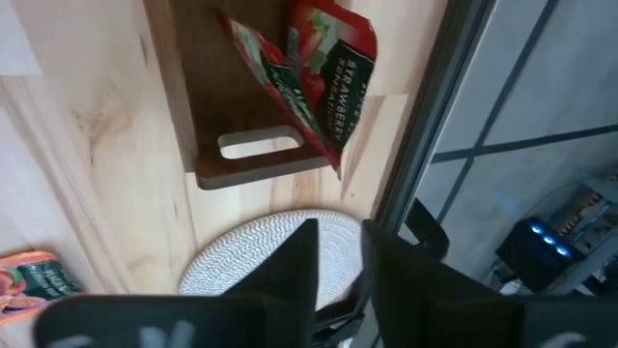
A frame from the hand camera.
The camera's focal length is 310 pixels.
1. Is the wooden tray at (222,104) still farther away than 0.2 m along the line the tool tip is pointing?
No
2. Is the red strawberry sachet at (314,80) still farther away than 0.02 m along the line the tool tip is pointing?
Yes
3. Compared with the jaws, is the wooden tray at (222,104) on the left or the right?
Left
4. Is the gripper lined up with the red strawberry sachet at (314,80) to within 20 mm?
No
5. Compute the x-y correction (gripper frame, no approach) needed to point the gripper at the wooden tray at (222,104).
Left by 0.062 m and up by 0.030 m
